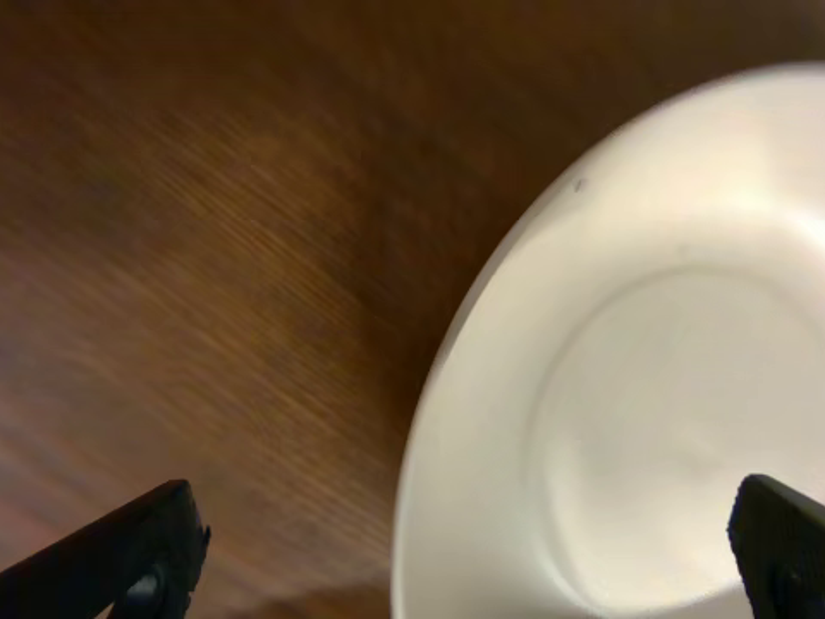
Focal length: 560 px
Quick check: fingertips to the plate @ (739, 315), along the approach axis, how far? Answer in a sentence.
The axial distance from the jaws to the plate is 8.8 cm.

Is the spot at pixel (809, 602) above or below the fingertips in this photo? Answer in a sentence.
In the photo, the spot at pixel (809, 602) is below the fingertips.

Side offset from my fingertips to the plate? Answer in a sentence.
To line the gripper up with the plate, it needs to move 8.5 cm right.

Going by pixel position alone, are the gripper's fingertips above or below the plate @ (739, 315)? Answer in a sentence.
The gripper's fingertips appear below the plate @ (739, 315) in the 2D image.

